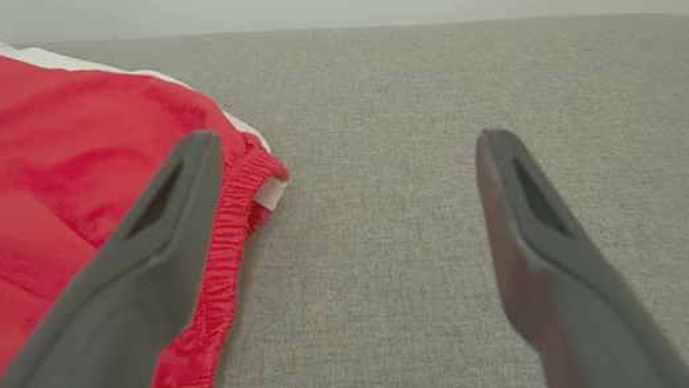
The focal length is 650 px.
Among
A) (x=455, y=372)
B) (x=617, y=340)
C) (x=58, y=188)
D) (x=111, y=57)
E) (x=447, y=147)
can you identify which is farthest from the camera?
(x=111, y=57)

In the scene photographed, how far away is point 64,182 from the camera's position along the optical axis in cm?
28.5

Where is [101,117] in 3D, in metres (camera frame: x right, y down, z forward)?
(-0.121, -0.038, 0.322)

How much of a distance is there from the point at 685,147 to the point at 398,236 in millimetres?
159

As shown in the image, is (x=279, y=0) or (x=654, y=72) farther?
(x=279, y=0)

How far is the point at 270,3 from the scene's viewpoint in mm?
589

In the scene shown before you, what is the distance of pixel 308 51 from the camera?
409mm

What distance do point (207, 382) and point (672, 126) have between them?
0.857 ft

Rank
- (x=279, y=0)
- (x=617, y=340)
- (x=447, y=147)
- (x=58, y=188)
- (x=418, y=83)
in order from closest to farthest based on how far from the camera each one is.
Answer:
1. (x=617, y=340)
2. (x=58, y=188)
3. (x=447, y=147)
4. (x=418, y=83)
5. (x=279, y=0)

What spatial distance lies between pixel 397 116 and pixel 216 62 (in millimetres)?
131

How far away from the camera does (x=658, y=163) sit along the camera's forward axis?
0.307 m

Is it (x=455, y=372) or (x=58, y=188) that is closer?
(x=455, y=372)

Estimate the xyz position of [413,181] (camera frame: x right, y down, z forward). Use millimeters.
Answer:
(31, -6, 297)

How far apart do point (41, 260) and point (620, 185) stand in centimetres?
24.1

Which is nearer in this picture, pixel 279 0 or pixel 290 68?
pixel 290 68

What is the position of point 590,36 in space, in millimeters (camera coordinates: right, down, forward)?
(166, -105, 419)

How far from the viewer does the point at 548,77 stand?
37.1cm

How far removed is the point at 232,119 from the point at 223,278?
0.304 feet

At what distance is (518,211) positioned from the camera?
87mm

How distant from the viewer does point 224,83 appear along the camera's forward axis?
1.235 feet

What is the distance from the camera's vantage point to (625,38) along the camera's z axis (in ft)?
1.363

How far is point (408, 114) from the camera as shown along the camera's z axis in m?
0.339
